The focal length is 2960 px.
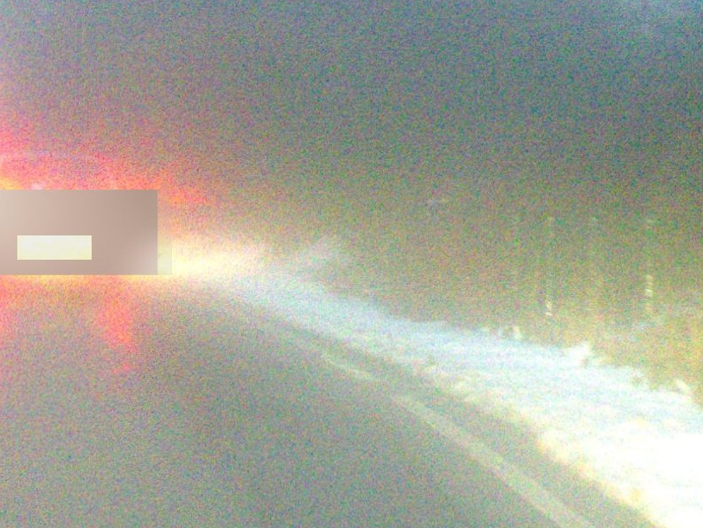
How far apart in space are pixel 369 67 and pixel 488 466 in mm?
20712

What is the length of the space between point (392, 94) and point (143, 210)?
13.6 feet

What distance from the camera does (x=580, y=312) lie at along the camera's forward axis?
67.9ft

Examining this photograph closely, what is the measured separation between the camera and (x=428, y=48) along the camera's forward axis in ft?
111

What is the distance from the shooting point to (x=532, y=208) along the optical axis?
86.8 ft

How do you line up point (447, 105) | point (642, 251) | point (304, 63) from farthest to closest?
point (304, 63), point (447, 105), point (642, 251)

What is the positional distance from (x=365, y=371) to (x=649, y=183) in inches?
140

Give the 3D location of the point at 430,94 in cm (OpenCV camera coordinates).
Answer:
(85, -181, 3194)

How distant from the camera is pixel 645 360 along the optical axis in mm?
18431

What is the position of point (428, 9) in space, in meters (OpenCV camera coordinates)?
(0.87, -2.87, 33.62)

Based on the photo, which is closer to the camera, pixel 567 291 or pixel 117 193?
pixel 567 291

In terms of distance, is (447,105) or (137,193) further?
(447,105)

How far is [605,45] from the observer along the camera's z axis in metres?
32.5

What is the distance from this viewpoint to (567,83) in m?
32.9

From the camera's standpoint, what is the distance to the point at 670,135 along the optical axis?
2269cm

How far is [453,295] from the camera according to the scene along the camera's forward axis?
26.0 meters

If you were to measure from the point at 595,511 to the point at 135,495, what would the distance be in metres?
1.95

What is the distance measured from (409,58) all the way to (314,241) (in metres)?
2.66

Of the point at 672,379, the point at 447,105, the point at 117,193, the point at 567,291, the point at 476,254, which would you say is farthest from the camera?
the point at 447,105

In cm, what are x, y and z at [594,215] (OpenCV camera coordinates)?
(187, -37, 2281)

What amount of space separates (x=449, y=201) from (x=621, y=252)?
503 inches

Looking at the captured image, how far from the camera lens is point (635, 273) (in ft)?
74.3

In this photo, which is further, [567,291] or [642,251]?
[567,291]
